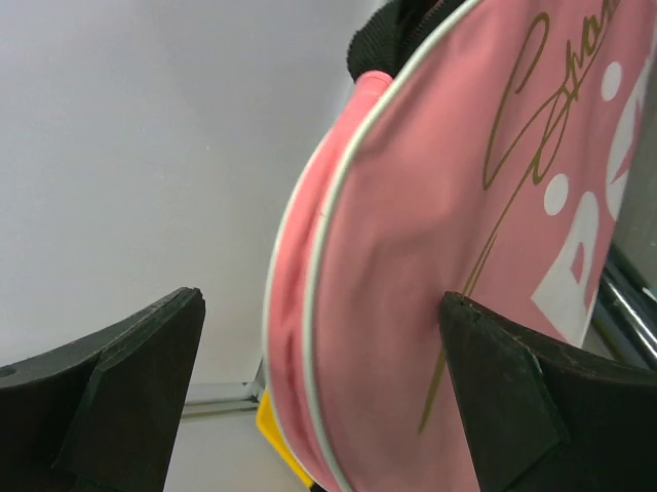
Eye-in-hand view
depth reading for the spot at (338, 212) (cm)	11.1
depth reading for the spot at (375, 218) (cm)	12.0
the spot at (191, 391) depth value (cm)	77.8
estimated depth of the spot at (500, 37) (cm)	13.6
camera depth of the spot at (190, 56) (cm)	60.6
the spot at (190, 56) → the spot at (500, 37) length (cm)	58.4
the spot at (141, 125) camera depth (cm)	59.2
